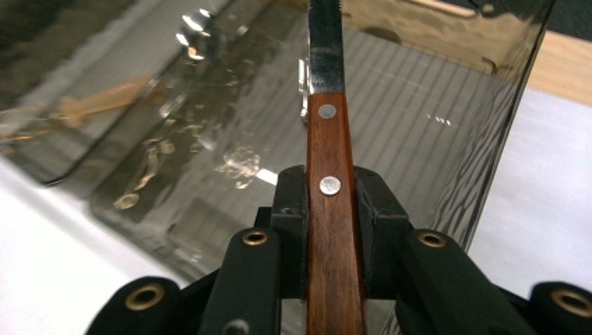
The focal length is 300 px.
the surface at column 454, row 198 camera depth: 16.6 centimetres.
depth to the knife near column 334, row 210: 8.4 centimetres.
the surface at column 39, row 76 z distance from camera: 25.4 centimetres.
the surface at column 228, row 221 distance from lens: 20.8 centimetres.
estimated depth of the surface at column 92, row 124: 25.2 centimetres.
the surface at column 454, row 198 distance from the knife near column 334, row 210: 11.2 centimetres.
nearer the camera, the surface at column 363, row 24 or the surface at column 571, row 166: The surface at column 571, row 166.
